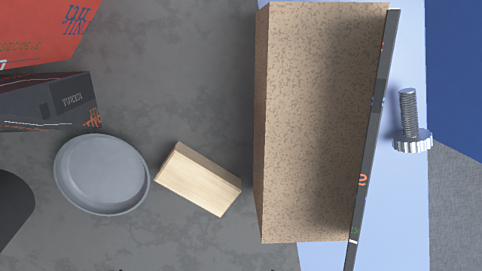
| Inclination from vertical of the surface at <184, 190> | 90 deg |
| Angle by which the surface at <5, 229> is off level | 82 deg |
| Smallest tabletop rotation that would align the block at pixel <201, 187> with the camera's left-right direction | 36 deg |
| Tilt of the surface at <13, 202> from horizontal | 82 deg |
